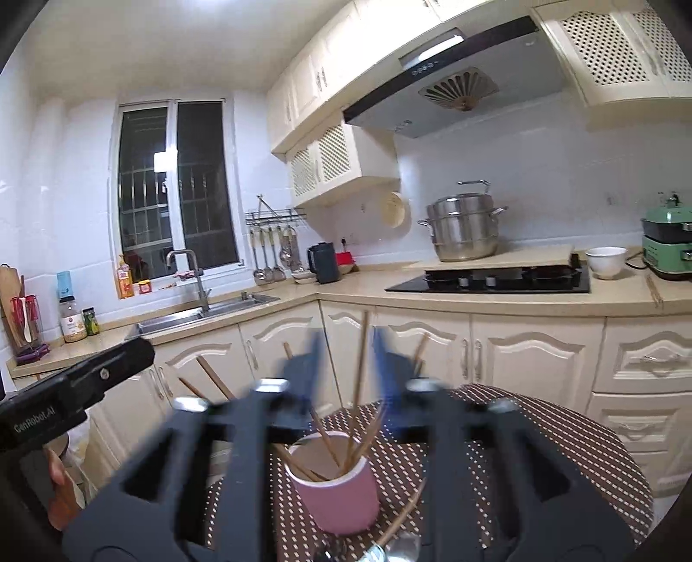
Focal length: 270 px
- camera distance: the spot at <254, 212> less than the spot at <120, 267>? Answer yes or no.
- No
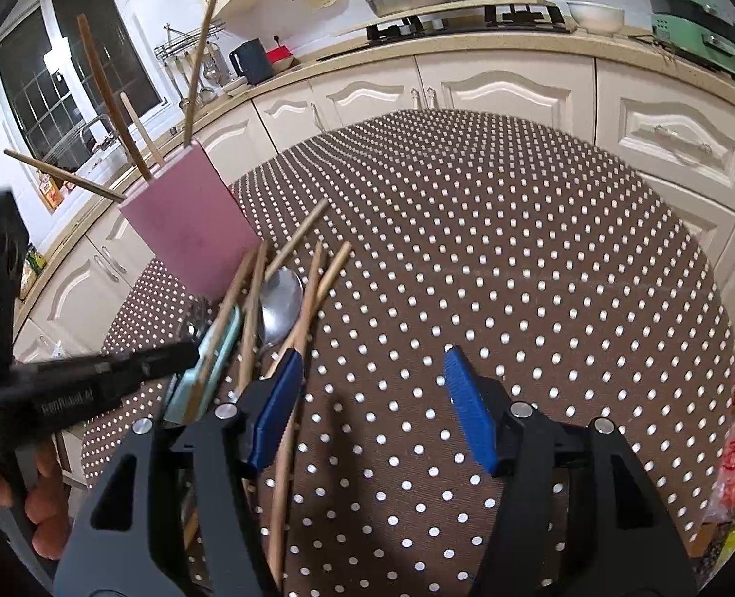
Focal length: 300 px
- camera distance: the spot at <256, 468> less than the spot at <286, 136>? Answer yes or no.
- Yes
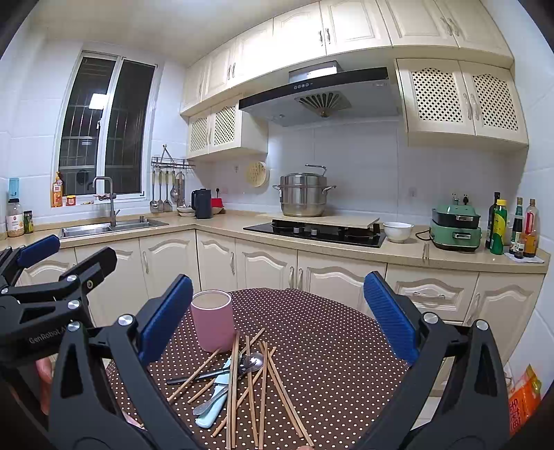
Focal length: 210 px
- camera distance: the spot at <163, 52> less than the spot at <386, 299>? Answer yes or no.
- No
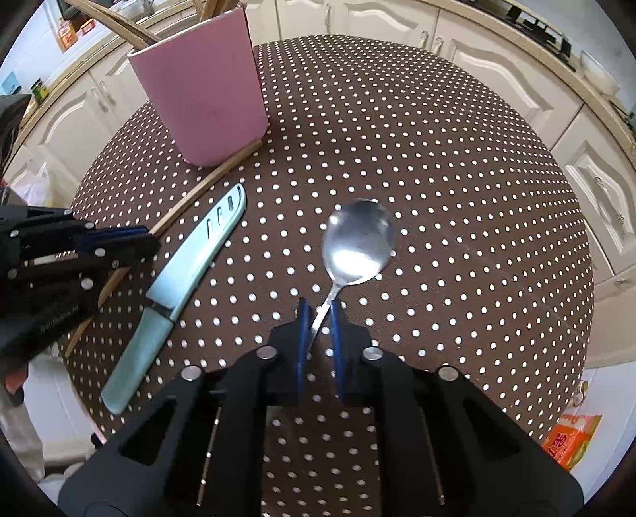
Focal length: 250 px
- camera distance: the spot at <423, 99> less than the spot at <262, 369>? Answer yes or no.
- No
